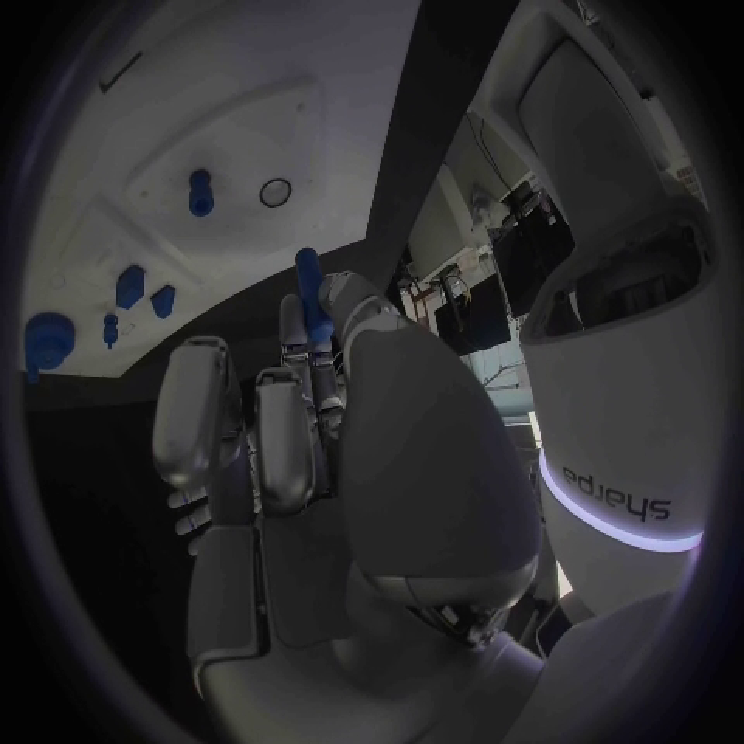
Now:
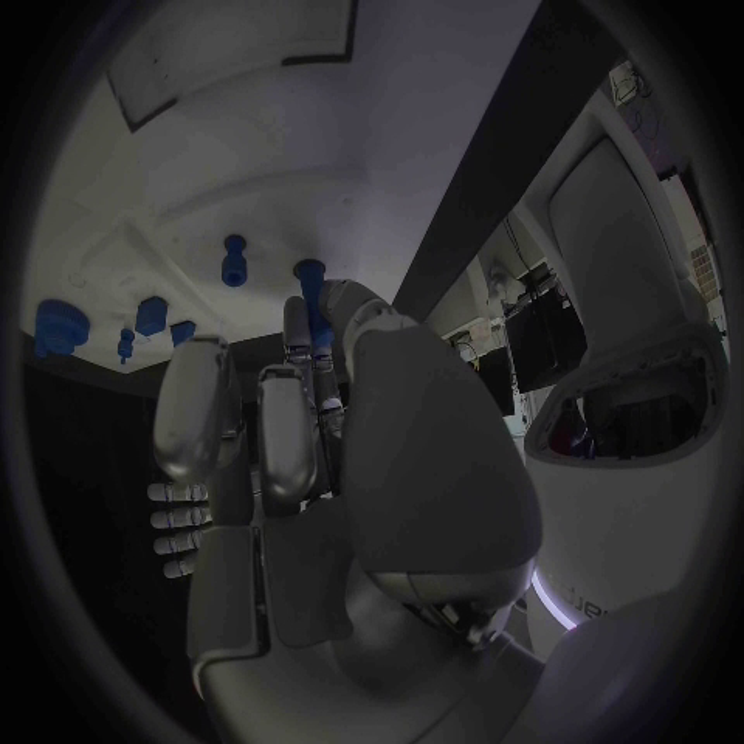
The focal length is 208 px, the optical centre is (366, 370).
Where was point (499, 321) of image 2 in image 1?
[487, 249]
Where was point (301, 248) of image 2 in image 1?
[264, 170]
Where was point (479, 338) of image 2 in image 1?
[468, 269]
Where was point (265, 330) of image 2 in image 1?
[244, 282]
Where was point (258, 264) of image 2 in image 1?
[224, 195]
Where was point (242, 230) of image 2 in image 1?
[205, 163]
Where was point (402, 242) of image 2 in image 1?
[365, 149]
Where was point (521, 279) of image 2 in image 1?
[504, 201]
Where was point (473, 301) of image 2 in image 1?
[457, 230]
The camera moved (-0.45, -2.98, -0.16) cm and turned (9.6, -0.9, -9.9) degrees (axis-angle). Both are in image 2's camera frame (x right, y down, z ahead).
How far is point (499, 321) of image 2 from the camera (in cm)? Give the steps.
Match in image 1: (487, 249)
Lens distortion: too large to triangulate
Estimated depth ~ 117.5 cm
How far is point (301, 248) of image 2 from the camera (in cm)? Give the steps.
Match in image 1: (264, 170)
Lens distortion: too large to triangulate
Estimated depth ~ 11.3 cm
